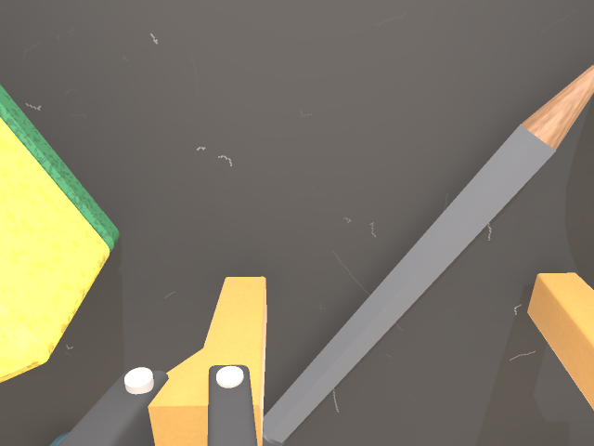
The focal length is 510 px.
So how far away from us is pixel (41, 98) in this picture in centimetres?
=> ~10.3 centimetres
What's the camera depth reading for pixel (74, 98) in centimetres?
=> ~10.3 centimetres
Camera-to-pixel (122, 14) range in centimetres?
=> ~9.5 centimetres
distance from camera to pixel (168, 65) in centimetres?
=> ~9.9 centimetres
